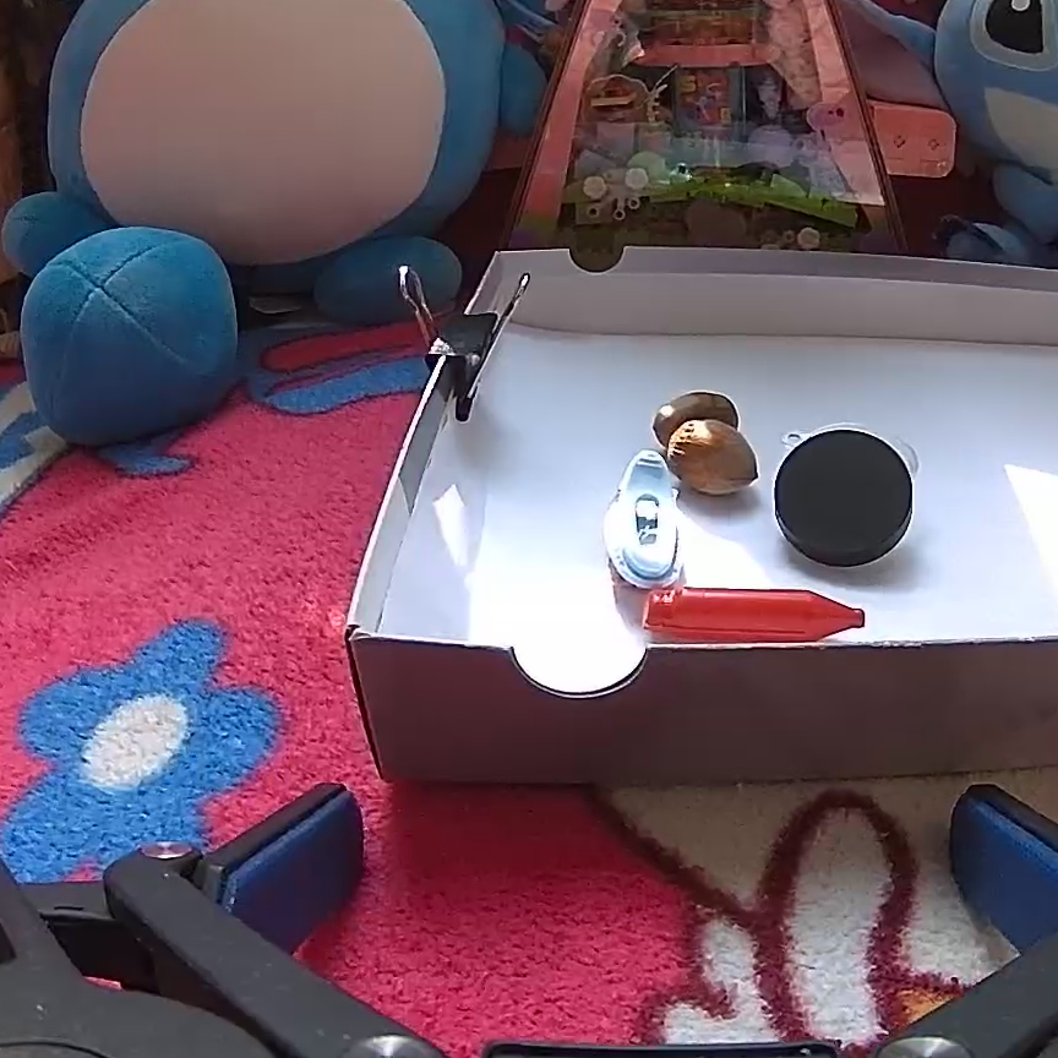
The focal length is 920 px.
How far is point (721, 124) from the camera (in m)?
0.36
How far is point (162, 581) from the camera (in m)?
0.20
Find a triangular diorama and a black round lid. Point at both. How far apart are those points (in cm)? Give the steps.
Triangular diorama: pixel (704, 108), depth ≈ 35.4 cm
Black round lid: pixel (840, 484), depth ≈ 21.3 cm
Offset in the image plane ≈ 17.8 cm
Depth offset = 35.4 - 21.3 = 14.1 cm
Total distance = sqrt(offset in the image plane^2 + depth offset^2) = sqrt(17.8^2 + 14.1^2) = 22.7 cm
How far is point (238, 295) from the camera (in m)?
0.35
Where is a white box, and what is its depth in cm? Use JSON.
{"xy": [494, 594], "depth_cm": 19.9}
